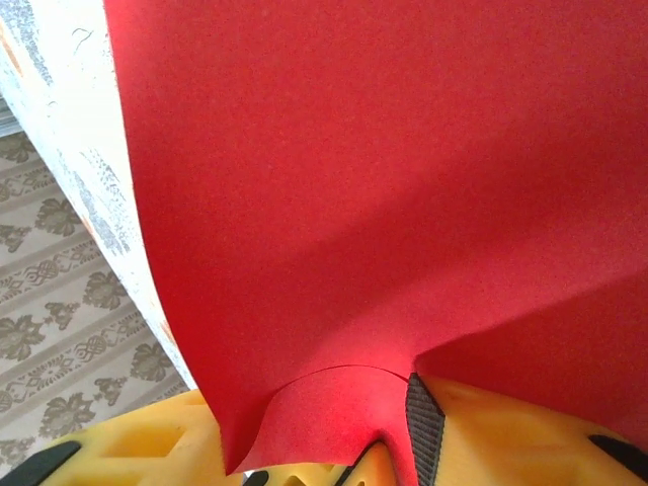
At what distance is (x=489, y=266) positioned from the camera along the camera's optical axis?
6.7 centimetres

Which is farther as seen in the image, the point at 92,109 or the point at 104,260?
the point at 104,260

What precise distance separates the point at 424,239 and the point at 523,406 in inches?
1.41

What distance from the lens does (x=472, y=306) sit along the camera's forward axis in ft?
0.242

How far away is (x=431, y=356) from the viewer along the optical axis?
0.088 m

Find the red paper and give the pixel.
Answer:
[354, 203]

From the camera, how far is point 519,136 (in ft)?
0.175

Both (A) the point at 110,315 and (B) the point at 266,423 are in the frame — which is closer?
(B) the point at 266,423

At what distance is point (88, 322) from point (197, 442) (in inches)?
26.66

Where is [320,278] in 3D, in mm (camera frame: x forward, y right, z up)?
(81, -1, -7)

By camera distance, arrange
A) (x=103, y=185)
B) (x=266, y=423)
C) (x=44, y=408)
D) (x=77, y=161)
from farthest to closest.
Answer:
1. (x=44, y=408)
2. (x=77, y=161)
3. (x=103, y=185)
4. (x=266, y=423)

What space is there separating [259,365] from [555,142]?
73 mm

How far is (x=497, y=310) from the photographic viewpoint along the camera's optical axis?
7.1 centimetres

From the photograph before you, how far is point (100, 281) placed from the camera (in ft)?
2.125

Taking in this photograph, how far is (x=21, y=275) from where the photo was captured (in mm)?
600

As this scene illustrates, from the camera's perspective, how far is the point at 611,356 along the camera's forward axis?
0.061 metres

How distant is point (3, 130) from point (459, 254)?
2.588 ft

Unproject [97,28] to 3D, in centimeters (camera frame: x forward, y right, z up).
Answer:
(15.2, -8.9, 8.3)
